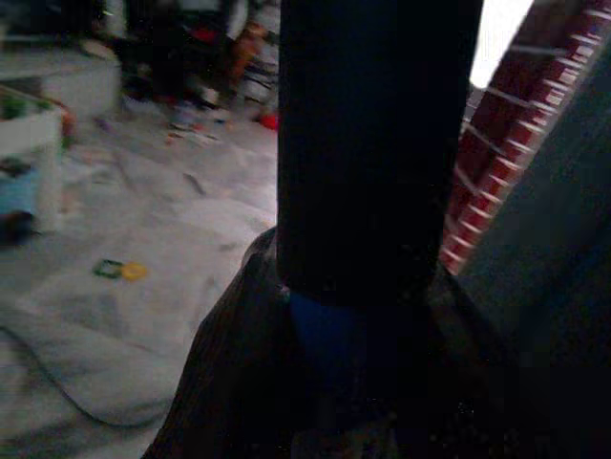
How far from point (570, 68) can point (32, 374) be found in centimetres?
107.9

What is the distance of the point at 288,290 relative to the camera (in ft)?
0.21

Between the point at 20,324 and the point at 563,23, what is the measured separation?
3.787ft

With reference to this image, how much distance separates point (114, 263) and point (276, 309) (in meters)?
1.24

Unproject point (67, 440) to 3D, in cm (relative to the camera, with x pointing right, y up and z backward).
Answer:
(-48.0, -43.1, -78.2)

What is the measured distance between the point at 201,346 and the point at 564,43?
18.78 inches

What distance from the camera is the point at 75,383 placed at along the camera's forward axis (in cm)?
85.2

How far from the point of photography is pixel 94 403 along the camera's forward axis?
32.92 inches

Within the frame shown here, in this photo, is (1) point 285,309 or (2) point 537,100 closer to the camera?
(1) point 285,309

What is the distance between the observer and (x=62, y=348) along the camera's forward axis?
2.943 feet

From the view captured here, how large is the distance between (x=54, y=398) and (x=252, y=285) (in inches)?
38.90

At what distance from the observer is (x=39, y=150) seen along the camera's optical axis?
1073mm

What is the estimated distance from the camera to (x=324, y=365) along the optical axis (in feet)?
0.20

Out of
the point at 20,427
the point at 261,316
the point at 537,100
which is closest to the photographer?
the point at 261,316

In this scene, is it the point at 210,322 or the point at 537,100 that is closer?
the point at 210,322

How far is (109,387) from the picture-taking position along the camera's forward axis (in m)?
0.87

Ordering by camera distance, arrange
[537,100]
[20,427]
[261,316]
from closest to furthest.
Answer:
1. [261,316]
2. [537,100]
3. [20,427]

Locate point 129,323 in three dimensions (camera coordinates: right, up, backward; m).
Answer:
(-0.458, -0.252, -1.004)

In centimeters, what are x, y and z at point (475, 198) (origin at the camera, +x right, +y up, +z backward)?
(20.2, 3.3, -45.6)

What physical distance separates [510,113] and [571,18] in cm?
10.1

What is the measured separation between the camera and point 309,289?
60 mm

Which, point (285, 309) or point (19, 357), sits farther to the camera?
point (19, 357)

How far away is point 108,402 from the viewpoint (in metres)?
0.84
